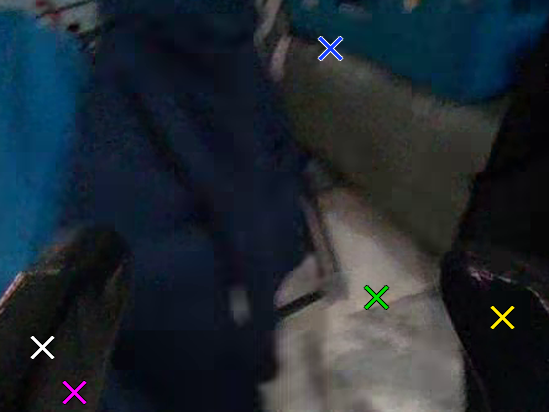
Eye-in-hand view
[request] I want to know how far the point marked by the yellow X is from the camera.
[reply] approximately 3.2 inches
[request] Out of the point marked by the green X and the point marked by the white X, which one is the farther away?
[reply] the point marked by the green X
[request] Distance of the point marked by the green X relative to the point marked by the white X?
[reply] approximately 31.3 inches
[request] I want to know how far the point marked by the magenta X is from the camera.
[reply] approximately 2.8 inches
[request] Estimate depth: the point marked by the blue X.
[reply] approximately 37.2 inches
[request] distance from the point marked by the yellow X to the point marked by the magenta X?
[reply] approximately 2.6 inches
